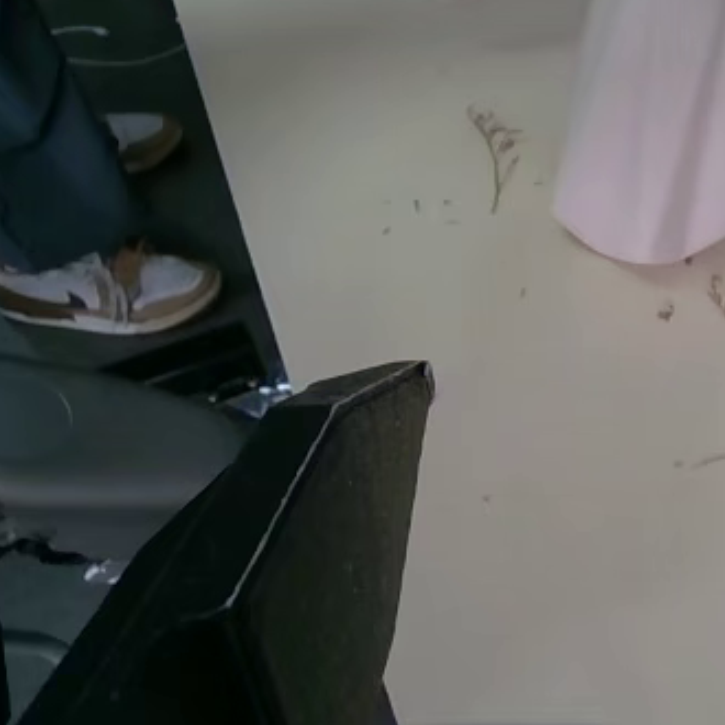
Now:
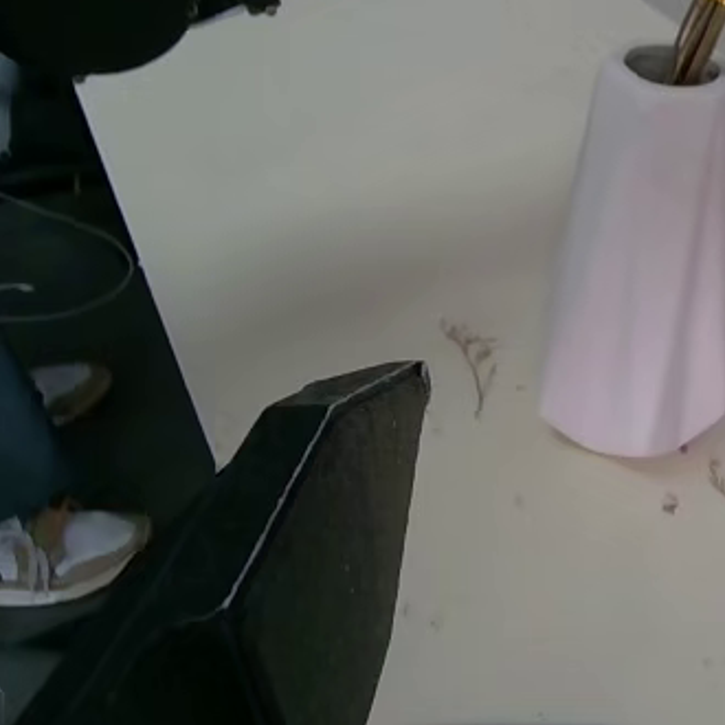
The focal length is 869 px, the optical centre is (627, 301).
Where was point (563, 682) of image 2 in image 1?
[540, 462]
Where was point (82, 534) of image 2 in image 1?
[156, 276]
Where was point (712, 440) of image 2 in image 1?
[717, 255]
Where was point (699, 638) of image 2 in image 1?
[673, 439]
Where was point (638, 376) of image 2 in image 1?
[647, 185]
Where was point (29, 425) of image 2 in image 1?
[102, 168]
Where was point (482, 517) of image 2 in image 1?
[484, 304]
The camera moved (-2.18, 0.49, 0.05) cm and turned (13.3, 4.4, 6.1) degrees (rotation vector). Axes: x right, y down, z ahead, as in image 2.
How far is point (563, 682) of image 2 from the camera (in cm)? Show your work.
Same point in image 1: (540, 462)
Lens distortion: small
Corrected for the turn = (540, 462) rotated by (-13.3, -4.4, -6.1) degrees = (493, 700)
Parallax in x = 493 - 563 = -70 px
Pixels from centre = 493 - 627 = -134 px
Depth = (focal length * move right - pixels from centre * move ahead) / parallax = (869 * (-2.18) - (-134) * 0.05) / (-70) = (-1894.42 - (-6.7)) / (-70) = -1887.72 / (-70) = 27.0 cm
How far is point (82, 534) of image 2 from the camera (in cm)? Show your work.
Same point in image 1: (156, 276)
Lens distortion: too large to triangulate
Depth: about 94.2 cm
